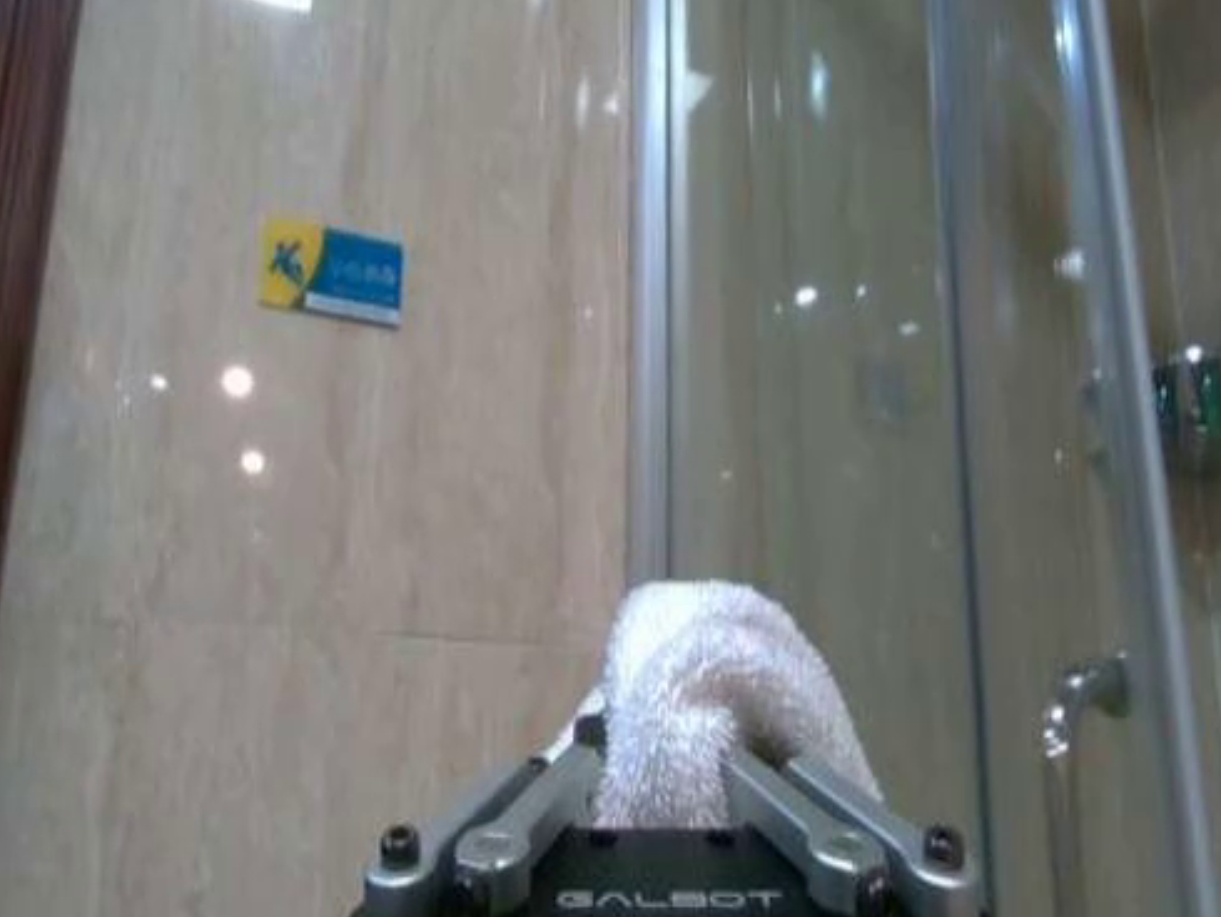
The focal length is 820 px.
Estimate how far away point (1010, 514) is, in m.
0.436
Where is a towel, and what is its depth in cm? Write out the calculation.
Location: (711, 671)
Endpoints: (604, 714), (835, 688)
Apparent span = √((835 − 604)² + (714 − 688)²) = 232 px
Actual span ≈ 5.5 cm
Distance from the camera = focal length × actual span / apparent span = 820 × 5.5 / 232 = 19.4 cm
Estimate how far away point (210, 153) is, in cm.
70.9
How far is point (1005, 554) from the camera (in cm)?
43.5
